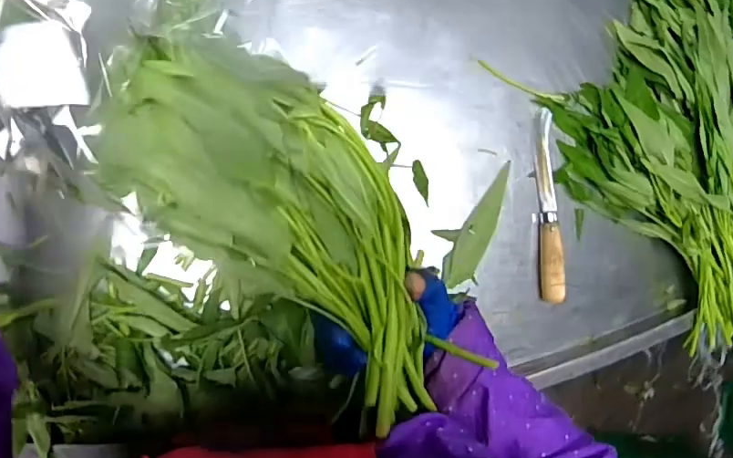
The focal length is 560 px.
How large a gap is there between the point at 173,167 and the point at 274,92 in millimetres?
82

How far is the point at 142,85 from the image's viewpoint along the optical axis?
344mm

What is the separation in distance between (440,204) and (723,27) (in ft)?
1.387

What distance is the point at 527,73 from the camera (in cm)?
58.2

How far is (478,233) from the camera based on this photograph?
0.583 meters

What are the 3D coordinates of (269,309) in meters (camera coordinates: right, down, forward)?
(-0.090, 0.077, 0.530)

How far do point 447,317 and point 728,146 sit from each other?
404mm

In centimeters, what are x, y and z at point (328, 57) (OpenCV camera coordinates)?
(-3.6, -17.1, 54.3)

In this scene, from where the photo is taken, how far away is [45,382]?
1.591 feet

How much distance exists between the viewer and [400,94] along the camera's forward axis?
1.845 ft

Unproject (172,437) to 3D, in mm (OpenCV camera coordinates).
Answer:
(-174, 208, 495)

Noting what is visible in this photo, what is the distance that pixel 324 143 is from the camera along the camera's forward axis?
361mm

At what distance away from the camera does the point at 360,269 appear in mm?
385

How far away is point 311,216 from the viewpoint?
0.374 meters

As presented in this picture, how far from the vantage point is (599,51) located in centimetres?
59.5
